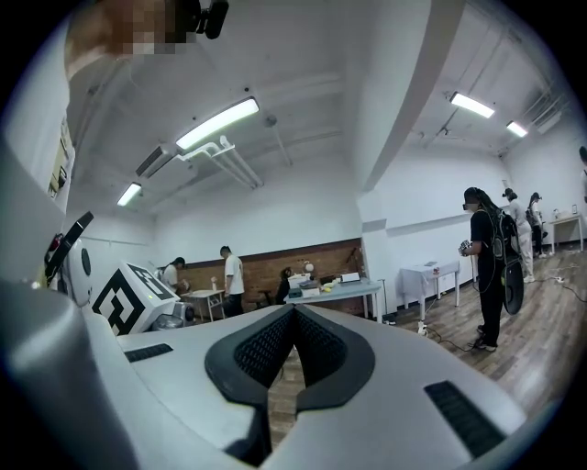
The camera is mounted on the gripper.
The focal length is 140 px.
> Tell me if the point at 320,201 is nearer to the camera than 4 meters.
Yep.
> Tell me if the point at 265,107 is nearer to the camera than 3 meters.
Yep.
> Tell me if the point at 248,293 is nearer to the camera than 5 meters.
Yep.
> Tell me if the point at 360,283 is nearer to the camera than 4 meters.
Yep.
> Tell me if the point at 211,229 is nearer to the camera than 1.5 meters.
Nope.
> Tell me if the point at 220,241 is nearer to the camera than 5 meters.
Yep.
